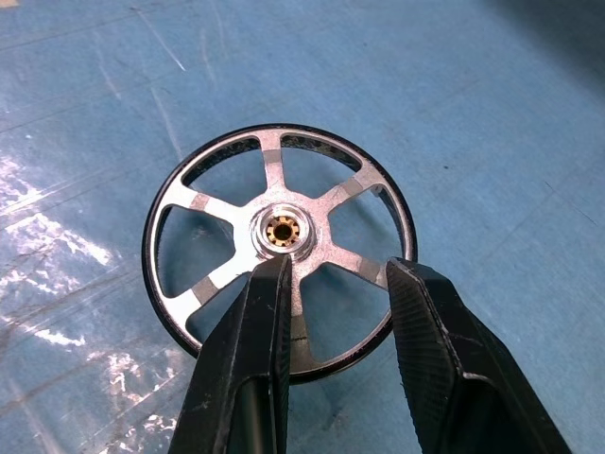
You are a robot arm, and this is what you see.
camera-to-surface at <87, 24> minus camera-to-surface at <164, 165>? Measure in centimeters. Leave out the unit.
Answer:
2.3
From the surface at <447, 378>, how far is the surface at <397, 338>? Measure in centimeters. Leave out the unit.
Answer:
2.7
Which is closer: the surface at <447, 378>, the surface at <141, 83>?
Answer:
surface at <447, 378>
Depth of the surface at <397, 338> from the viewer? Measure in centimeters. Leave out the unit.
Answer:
8.9
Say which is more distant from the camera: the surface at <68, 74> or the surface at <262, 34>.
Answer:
surface at <262, 34>
